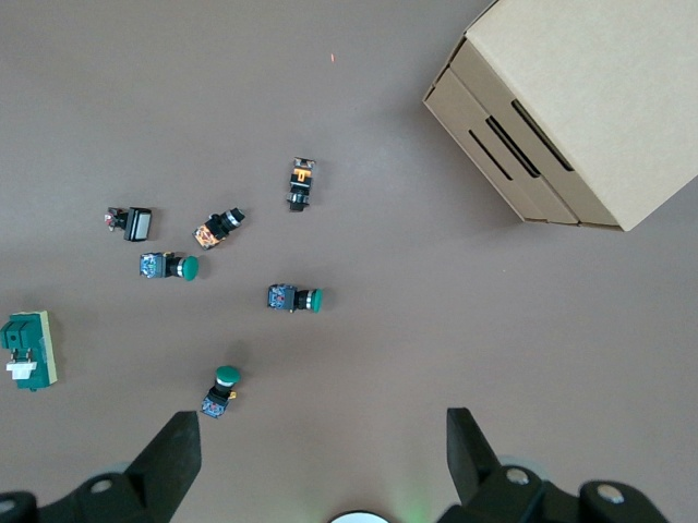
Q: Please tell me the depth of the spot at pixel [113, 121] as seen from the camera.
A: 63.5 centimetres
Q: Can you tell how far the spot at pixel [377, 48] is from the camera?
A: 61.8 centimetres
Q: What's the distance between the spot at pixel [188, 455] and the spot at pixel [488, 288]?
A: 59.3 centimetres
